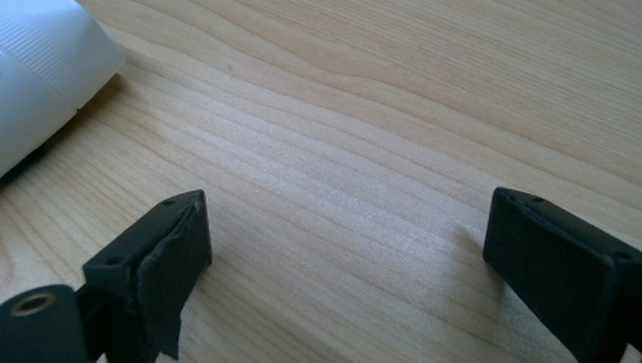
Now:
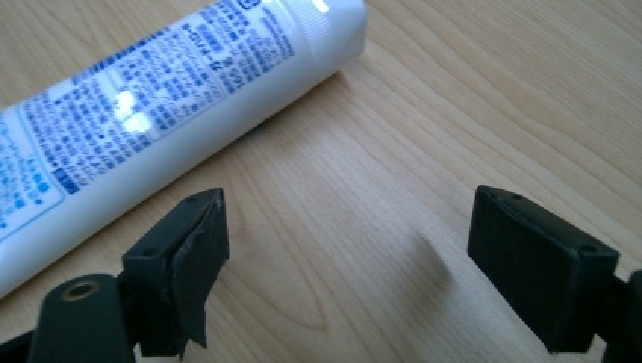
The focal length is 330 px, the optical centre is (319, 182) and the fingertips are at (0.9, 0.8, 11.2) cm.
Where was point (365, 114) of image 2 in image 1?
[155, 117]
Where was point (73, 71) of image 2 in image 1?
out of view
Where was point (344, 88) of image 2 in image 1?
[130, 98]
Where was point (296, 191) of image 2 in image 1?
[75, 218]
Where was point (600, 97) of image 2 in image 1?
[403, 36]
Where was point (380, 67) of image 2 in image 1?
[172, 68]
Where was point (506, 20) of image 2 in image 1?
out of view
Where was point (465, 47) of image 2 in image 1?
[262, 26]
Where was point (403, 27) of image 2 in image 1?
[195, 24]
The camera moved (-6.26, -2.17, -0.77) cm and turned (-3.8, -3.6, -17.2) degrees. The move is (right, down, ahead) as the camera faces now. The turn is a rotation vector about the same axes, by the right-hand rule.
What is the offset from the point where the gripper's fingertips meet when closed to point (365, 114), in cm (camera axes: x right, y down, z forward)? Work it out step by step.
Same point in image 1: (155, 117)
Lens distortion: small
With the camera's turn undone = (155, 117) rotated by (3.8, 3.6, 17.2) degrees = (206, 54)
Shift in x = 206 - 365 = -159 px
Pixels from centre = 206 - 319 = -113 px
Depth = (focal length * move right - pixels from centre * move ahead) / shift = (330 * (-6.26) - (-113) * (-0.77)) / (-159) = (-2065.8 - 87.01) / (-159) = -2152.81 / (-159) = 13.5 cm
Right of the camera = (x - centre x) * depth / focal length = (365 - 319) * 13.5 / 330 = 1.9 cm
Down from the camera = (y - centre y) * depth / focal length = (114 - 182) * 13.5 / 330 = -2.8 cm
Offset = (right, down, depth) - fingertips = (1.9, -2.8, 13.5) - (0.9, 0.8, 11.2) = (1.0, -3.6, 2.3) cm
Between the fingers? no
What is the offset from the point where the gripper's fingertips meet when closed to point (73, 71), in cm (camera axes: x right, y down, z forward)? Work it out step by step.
Same point in image 1: out of view, so can't triangulate
Depth ≈ 13.0 cm
Right of the camera = (x - centre x) * depth / focal length = (73 - 319) * 13.0 / 330 = -9.7 cm
Down from the camera = (y - centre y) * depth / focal length = (71 - 182) * 13.0 / 330 = -4.4 cm
Offset = (right, down, depth) - fingertips = (-9.7, -4.4, 13.0) - (0.9, 0.8, 11.2) = (-10.6, -5.2, 1.8) cm
Between the fingers? no
